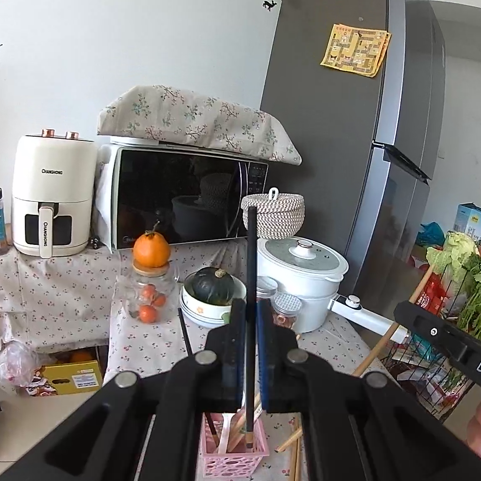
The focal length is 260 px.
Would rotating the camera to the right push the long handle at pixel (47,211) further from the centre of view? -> Yes
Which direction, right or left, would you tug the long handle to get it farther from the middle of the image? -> Left
